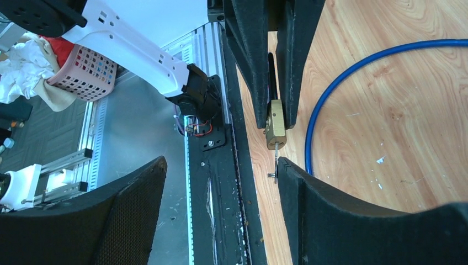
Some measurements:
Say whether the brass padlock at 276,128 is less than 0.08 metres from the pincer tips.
yes
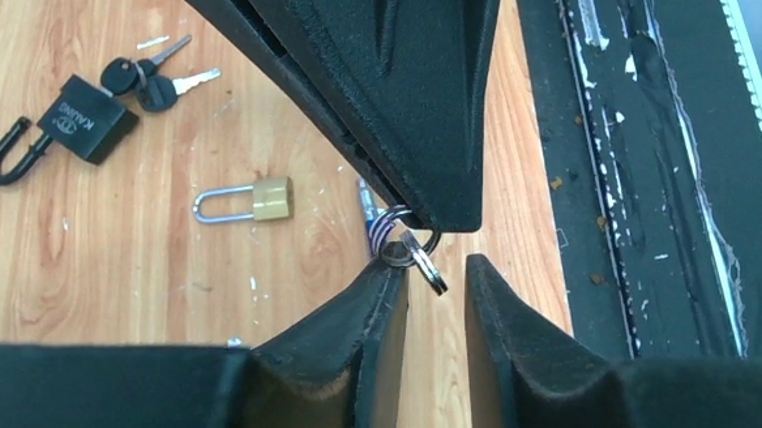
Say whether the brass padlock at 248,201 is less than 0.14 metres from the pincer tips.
no
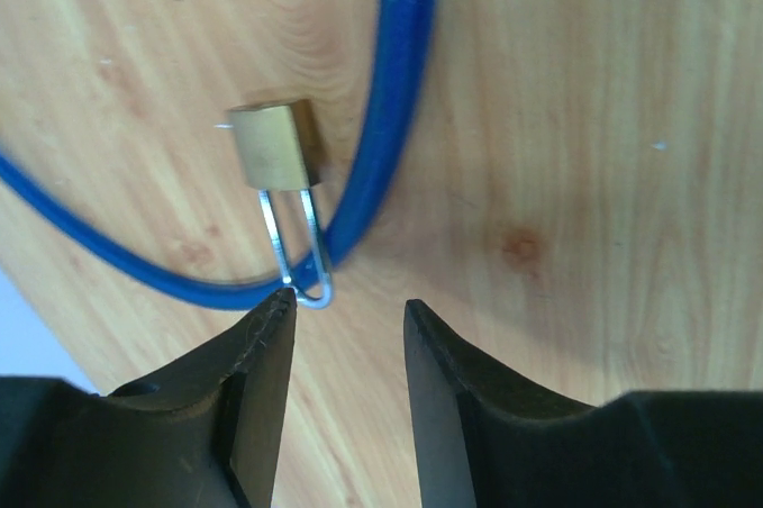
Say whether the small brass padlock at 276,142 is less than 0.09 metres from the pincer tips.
yes
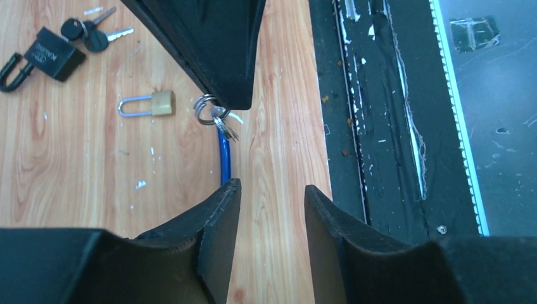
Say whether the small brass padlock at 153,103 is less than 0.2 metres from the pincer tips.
no
